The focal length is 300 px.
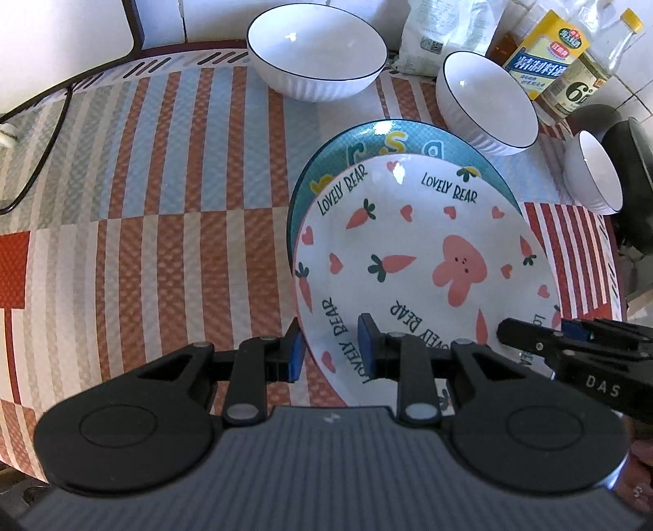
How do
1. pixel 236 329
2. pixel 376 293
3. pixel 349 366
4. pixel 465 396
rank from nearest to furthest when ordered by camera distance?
pixel 465 396
pixel 349 366
pixel 376 293
pixel 236 329

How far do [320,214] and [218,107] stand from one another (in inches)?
6.11

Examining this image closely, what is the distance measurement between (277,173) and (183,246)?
0.090 m

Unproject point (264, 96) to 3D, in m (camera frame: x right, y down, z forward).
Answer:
(-0.060, -0.142, 0.245)

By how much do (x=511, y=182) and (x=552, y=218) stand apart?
0.248ft

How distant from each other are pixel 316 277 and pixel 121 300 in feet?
0.483

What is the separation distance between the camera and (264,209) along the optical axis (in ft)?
0.725

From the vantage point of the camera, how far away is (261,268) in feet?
0.691

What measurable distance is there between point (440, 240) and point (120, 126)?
285 mm

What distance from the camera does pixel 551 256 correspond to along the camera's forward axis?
0.278 m

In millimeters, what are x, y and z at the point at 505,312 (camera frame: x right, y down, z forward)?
(121, 41, 185)

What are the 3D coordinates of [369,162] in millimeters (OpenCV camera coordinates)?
(24, -57, 185)

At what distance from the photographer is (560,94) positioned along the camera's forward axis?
288 millimetres

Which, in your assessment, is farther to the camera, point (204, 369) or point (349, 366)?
point (349, 366)

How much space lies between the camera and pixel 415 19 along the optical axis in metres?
0.235

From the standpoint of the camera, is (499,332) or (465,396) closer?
(465,396)

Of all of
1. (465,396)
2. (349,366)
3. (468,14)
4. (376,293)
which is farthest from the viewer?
(468,14)

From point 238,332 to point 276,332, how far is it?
0.086ft

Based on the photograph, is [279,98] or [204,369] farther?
[279,98]

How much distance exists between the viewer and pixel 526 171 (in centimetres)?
30.0

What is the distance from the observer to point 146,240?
0.643 feet

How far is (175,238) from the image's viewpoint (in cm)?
20.2

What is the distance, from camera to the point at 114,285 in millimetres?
183
